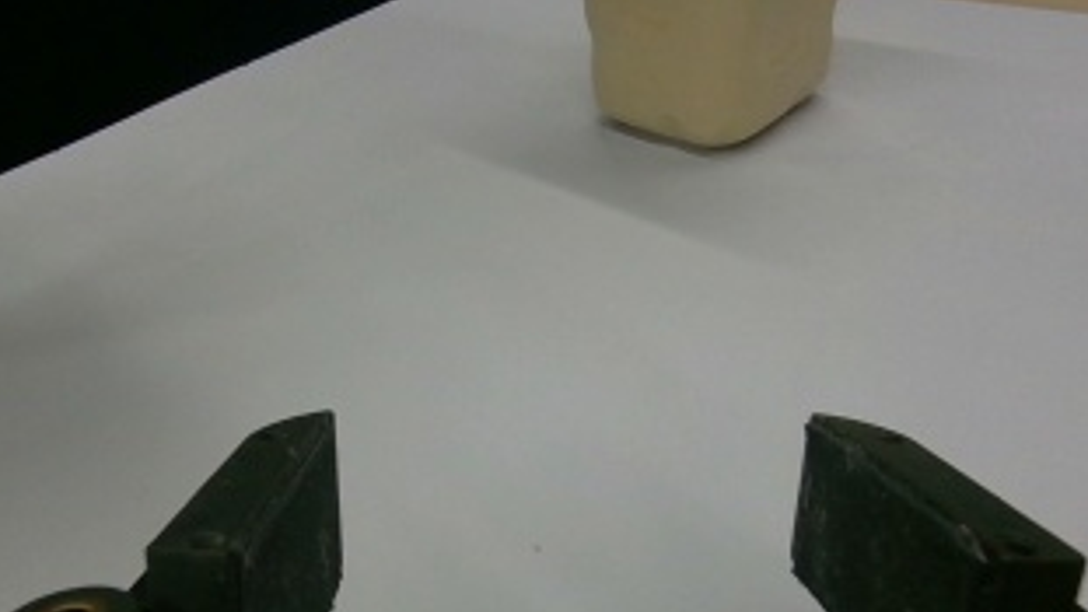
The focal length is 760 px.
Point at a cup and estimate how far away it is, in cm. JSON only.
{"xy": [708, 64], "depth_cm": 27.8}
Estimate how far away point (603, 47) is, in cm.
30.9
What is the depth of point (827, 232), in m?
0.26
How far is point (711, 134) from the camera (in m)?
0.30
